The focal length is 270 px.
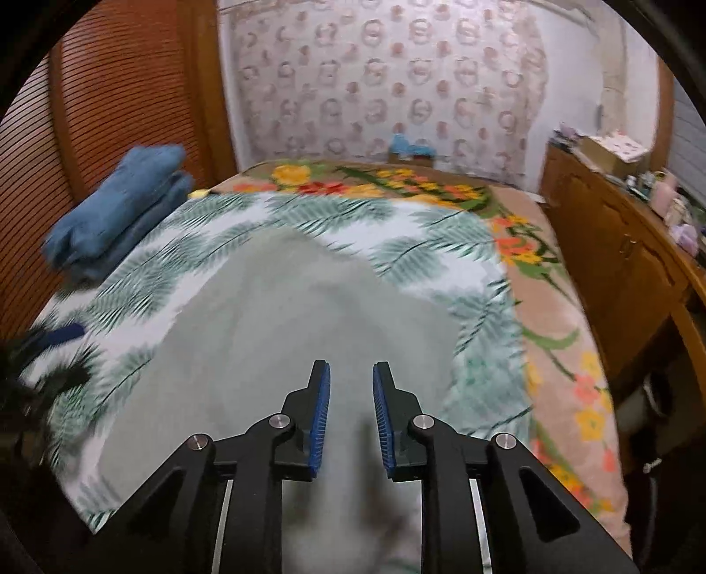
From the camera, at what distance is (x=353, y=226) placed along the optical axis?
1.048 feet

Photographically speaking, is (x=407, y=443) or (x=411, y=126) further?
(x=411, y=126)

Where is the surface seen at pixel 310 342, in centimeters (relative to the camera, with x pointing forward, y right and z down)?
(20.7, -3.1, 3.0)

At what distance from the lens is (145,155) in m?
0.33

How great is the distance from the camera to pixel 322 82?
145.5cm

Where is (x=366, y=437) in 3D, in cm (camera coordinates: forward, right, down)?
(15.4, 0.9, 8.2)

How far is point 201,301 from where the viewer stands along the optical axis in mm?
240

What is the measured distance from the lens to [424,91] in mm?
1372

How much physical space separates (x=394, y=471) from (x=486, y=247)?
0.991 feet

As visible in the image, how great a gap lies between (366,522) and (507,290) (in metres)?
0.24

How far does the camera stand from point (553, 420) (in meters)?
0.36

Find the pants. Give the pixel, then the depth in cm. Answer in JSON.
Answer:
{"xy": [264, 318], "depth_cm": 22.1}

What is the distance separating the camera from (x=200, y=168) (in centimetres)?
105.4

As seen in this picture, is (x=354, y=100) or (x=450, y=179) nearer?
(x=450, y=179)

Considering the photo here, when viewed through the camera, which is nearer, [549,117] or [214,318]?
[214,318]

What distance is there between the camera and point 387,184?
107.3 cm

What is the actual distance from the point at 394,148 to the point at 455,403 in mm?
1867

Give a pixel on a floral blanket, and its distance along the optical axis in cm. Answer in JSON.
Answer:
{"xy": [551, 309], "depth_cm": 53.9}

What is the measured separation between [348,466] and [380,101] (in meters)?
2.00
